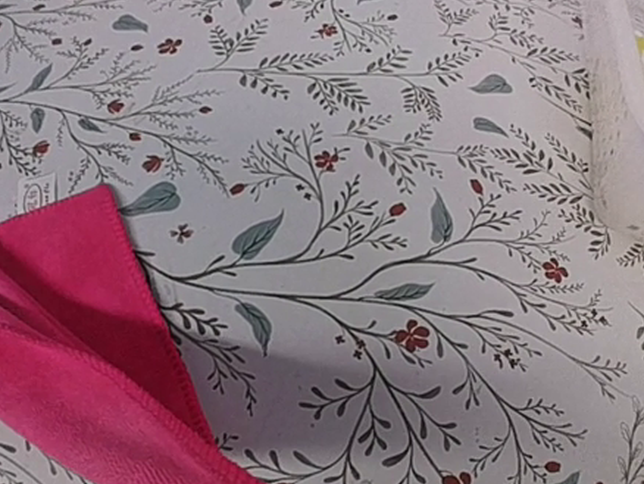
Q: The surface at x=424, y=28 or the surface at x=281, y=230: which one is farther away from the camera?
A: the surface at x=424, y=28
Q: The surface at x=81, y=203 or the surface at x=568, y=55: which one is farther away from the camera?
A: the surface at x=568, y=55
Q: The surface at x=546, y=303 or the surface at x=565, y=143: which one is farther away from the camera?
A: the surface at x=565, y=143
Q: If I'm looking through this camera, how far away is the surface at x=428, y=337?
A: 23.0 centimeters
